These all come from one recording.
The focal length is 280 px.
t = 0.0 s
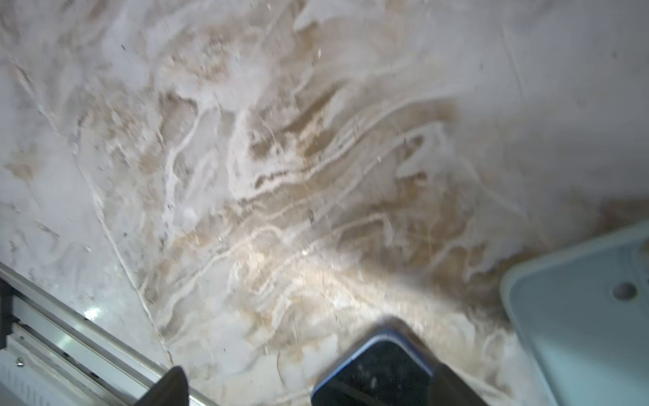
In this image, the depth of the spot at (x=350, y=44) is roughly 0.150 m.
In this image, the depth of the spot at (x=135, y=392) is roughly 0.223 m.
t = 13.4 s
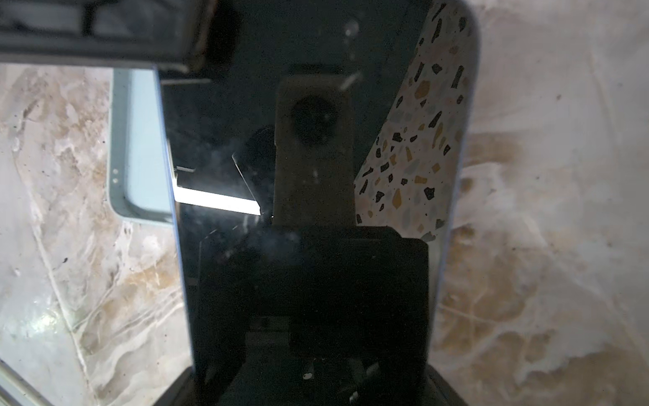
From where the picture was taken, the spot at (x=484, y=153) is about 0.107 m away.
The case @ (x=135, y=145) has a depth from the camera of 0.148 m.
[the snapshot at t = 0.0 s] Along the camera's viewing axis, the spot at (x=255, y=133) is 0.171 m out.
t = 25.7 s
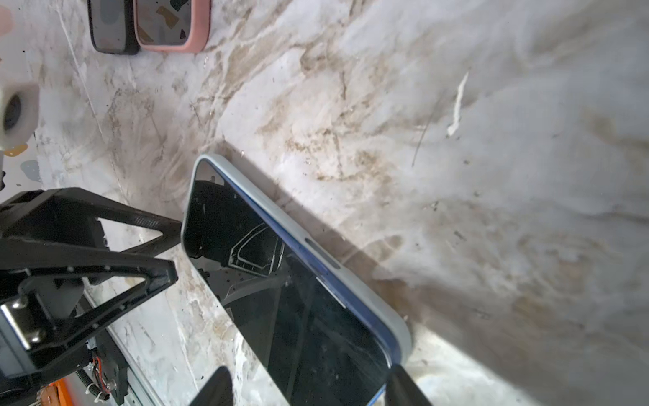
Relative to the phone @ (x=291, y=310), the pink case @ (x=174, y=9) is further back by 0.035 m.
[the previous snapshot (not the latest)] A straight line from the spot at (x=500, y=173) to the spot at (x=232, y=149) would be 0.093 m long.
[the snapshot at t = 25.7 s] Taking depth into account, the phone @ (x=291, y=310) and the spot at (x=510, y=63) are 0.118 m apart.
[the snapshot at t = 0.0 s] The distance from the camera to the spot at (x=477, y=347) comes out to 0.142 m.
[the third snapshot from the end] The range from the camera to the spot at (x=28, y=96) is 0.234 m.
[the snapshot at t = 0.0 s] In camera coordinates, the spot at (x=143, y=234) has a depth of 0.205 m.
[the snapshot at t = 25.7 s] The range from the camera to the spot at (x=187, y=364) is 0.232 m.
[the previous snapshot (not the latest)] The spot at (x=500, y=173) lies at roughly 0.106 m from the camera.
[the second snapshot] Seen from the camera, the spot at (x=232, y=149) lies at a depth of 0.068 m.
